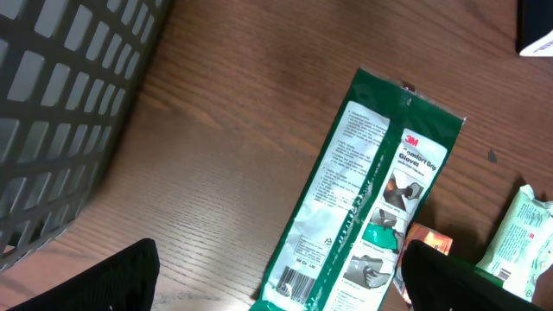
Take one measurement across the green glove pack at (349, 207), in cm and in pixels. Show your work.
Real size ≈ 12.1 cm
Endpoints: (305, 187), (404, 232)
Size in pixels = √((404 - 305)² + (232 - 187)²) = 109 px
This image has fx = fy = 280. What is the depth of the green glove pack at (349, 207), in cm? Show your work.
Distance from the camera = focal length × real size / size in pixels = 280 × 12.1 / 109 = 31.1 cm
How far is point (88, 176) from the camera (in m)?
0.252
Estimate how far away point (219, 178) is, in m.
0.312
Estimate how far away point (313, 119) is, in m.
0.317
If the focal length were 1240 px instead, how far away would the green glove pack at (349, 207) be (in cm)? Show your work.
Distance from the camera = focal length × real size / size in pixels = 1240 × 12.1 / 109 = 137.7 cm
